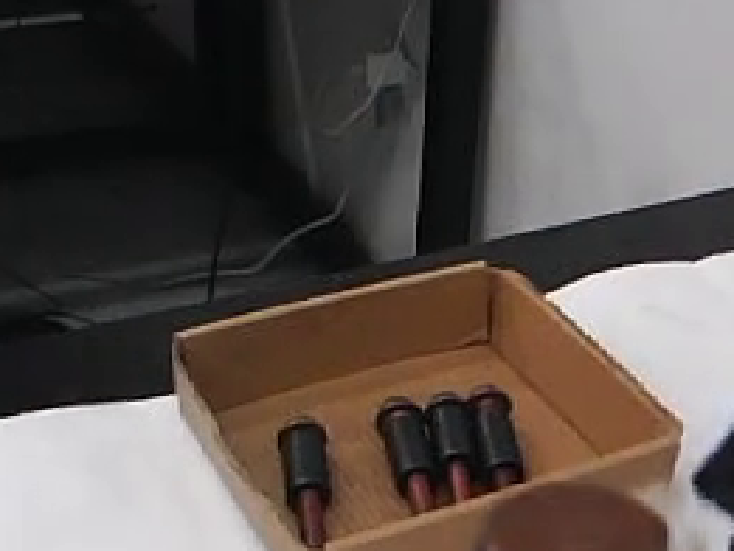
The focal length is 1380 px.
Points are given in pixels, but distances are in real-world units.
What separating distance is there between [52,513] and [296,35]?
1487 mm

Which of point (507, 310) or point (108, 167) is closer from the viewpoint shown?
point (507, 310)

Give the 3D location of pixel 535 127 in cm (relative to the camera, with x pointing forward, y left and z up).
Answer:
(155.4, -18.9, 16.6)

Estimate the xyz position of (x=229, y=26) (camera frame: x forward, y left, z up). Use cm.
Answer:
(221.5, 20.9, 38.5)

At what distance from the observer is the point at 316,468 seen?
0.547 metres

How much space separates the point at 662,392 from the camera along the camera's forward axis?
623 mm

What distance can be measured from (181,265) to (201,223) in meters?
0.122

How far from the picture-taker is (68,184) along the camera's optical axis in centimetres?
224.0

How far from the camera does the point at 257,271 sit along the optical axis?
2.032 metres

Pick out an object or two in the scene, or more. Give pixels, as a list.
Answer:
- cardboard box (490,527)

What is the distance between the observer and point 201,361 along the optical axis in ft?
1.940

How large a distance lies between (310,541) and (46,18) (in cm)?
223.6

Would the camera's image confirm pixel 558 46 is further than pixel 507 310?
Yes

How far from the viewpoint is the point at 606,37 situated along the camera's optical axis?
1396 mm

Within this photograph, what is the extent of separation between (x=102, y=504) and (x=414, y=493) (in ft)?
0.395

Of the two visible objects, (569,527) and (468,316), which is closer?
(569,527)

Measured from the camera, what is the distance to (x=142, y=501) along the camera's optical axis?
55.4 cm

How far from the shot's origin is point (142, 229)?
2.132m
